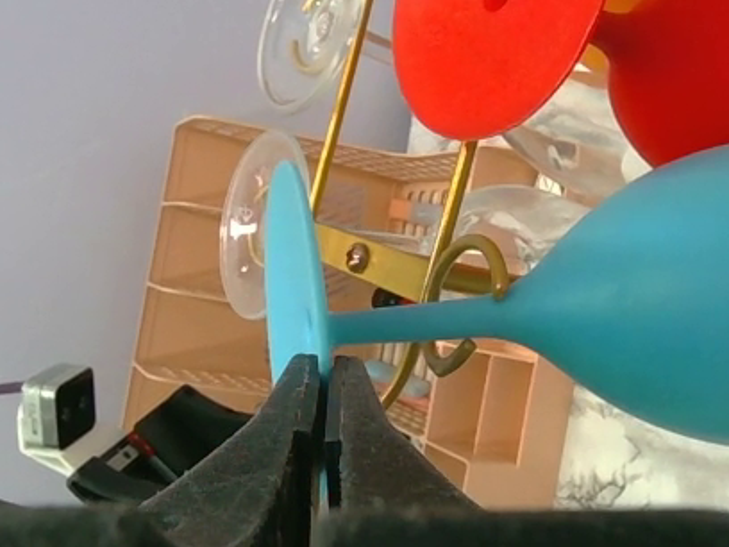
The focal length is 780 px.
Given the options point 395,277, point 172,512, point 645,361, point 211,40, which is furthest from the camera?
point 211,40

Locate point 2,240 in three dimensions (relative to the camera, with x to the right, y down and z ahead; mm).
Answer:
(-362, -33, 771)

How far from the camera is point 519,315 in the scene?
17.8cm

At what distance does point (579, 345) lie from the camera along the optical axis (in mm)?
175

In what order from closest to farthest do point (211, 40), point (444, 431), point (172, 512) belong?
point (172, 512), point (444, 431), point (211, 40)

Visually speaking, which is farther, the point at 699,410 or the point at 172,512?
the point at 699,410

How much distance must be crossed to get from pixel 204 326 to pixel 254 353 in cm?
5.9

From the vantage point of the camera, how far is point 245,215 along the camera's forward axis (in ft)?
0.984

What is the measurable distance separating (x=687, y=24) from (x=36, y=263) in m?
0.710

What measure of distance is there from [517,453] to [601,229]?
0.453 meters

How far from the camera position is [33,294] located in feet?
2.573

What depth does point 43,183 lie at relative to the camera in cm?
78.6

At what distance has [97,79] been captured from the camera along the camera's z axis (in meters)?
0.806

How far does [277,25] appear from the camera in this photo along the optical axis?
11.80 inches

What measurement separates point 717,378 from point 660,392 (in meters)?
0.013

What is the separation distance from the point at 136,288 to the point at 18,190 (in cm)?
15.4

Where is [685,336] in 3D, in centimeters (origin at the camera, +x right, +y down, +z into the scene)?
(6.8, 1.3, 16.5)

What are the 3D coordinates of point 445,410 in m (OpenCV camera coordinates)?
(0.065, 0.109, 0.623)

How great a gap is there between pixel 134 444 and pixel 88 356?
0.367 metres

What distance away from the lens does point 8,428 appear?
779 mm

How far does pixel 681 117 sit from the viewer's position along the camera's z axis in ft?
0.728

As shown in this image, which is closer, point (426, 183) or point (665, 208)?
point (665, 208)

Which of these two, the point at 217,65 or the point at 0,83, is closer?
the point at 0,83
